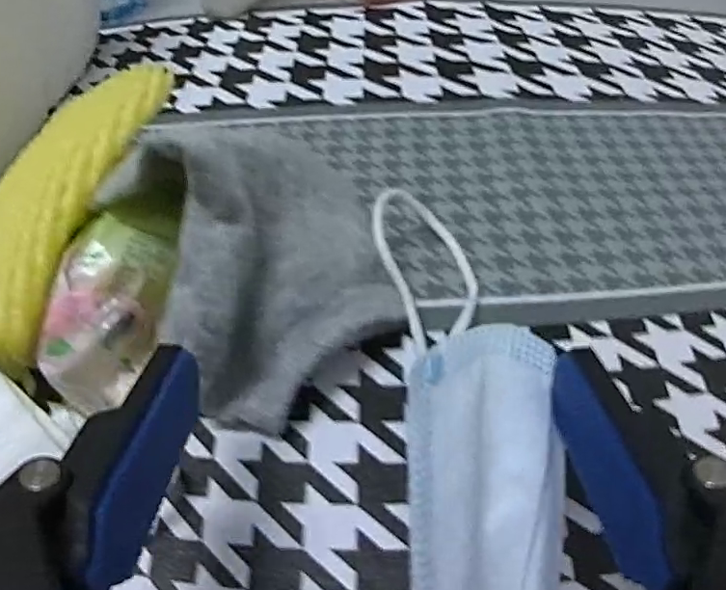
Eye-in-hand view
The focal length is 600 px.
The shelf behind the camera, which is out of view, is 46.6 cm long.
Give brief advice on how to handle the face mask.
Grip it gently and avoid snagging the ear loop

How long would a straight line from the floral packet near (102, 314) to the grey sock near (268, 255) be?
47 mm

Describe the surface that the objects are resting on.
The objects are on a flat surface with a black-and-white houndstooth pattern and a grey band across it.

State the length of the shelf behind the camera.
The shelf behind the camera is 46.6 cm long.

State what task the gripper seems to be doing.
Picking up the face mask

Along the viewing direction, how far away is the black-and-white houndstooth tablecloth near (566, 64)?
270 mm

